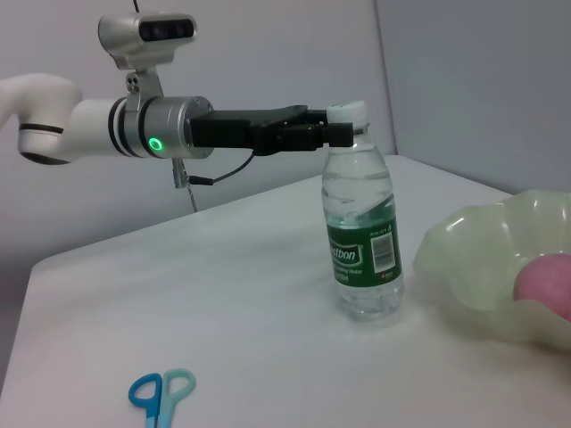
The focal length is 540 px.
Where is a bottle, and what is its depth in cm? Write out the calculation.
Location: (358, 185)
Edge pixels: (345, 104), (373, 318)
Span in the image = √((373 - 345)² + (318 - 104)²) = 216 px
Real span ≈ 18.9 cm
Distance = focal length × real span / span in the image = 540 × 18.9 / 216 = 47.2 cm
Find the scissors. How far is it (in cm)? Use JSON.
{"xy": [159, 406], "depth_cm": 42.7}
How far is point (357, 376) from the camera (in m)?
0.419
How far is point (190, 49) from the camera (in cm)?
80.2
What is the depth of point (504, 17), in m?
0.607
